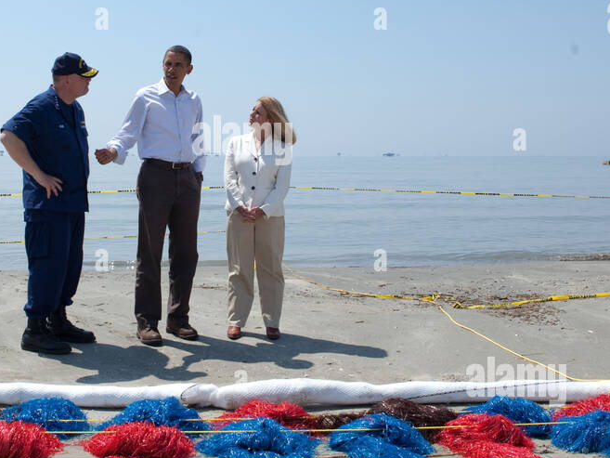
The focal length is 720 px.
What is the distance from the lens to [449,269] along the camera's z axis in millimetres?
10745

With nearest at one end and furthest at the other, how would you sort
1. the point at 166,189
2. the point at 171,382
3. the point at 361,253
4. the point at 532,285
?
1. the point at 171,382
2. the point at 166,189
3. the point at 532,285
4. the point at 361,253

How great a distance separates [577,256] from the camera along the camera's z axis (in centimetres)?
1326

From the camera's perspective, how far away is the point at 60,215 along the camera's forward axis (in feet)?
15.3

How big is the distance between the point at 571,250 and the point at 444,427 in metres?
11.9

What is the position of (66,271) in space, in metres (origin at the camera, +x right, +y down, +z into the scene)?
(-1.65, 0.30, 4.85)

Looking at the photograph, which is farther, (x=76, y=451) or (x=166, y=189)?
(x=166, y=189)

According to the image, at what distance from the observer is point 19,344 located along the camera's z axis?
4873 mm

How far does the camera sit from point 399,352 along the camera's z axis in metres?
5.22

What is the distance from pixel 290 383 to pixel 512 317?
311 centimetres

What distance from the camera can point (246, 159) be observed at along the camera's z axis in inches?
212

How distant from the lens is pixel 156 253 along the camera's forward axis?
510 cm

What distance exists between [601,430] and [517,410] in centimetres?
44

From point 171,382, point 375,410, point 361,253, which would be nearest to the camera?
point 375,410

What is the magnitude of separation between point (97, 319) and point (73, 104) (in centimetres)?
176

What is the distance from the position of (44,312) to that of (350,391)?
6.94 ft

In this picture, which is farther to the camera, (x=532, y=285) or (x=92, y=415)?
(x=532, y=285)

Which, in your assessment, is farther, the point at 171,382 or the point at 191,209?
the point at 191,209

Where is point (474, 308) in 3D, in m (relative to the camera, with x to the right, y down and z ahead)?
(1.50, 0.70, 6.61)

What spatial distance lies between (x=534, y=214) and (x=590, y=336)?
1641cm

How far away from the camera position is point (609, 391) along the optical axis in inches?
162

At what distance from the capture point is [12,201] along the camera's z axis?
87.4ft

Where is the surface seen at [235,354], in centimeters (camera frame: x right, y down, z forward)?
(-49, 86, 500)
